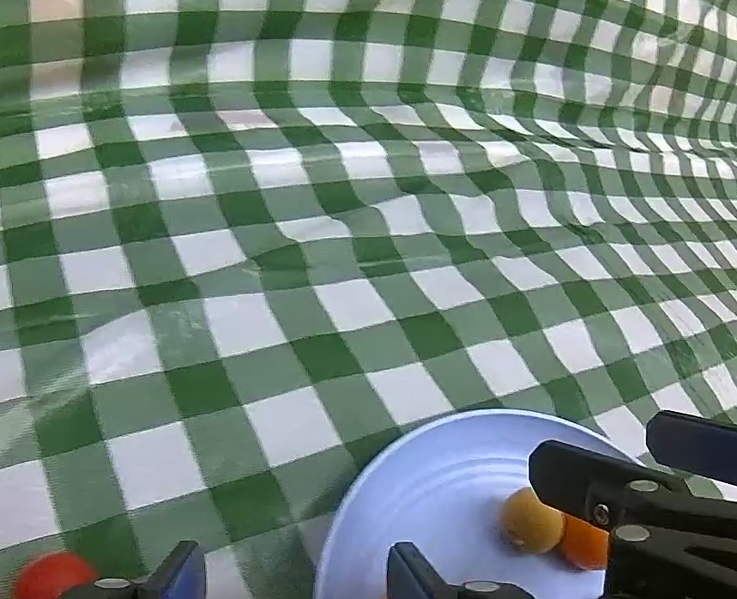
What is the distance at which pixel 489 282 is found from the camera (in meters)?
0.366

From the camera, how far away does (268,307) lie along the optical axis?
0.302 meters

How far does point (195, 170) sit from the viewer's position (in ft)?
1.153

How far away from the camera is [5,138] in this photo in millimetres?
335

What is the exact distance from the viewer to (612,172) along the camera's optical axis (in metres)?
0.520

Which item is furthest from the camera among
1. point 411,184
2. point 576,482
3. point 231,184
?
point 411,184

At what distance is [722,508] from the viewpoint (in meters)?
0.114

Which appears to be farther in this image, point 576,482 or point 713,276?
point 713,276

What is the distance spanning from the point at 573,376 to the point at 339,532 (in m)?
0.183

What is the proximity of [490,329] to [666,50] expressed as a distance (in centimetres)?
46.7

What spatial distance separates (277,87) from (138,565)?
345mm

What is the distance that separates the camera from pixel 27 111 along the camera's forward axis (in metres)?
0.348

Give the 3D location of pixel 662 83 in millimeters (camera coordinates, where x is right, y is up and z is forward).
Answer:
(327, 248, 625)

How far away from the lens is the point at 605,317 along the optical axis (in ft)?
1.238

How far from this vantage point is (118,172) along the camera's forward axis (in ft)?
1.088

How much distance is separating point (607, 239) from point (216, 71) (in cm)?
30.2

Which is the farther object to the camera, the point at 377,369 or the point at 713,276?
the point at 713,276

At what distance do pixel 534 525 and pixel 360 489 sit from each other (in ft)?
0.249

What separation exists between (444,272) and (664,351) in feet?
0.515

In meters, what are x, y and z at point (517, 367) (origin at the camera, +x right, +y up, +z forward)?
(0.078, -0.034, 0.327)

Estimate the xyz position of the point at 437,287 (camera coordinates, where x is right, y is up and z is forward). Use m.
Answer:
(0.038, 0.007, 0.349)

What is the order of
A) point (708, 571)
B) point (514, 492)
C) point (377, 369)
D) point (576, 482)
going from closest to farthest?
point (708, 571) < point (576, 482) < point (514, 492) < point (377, 369)

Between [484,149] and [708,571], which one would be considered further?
[484,149]
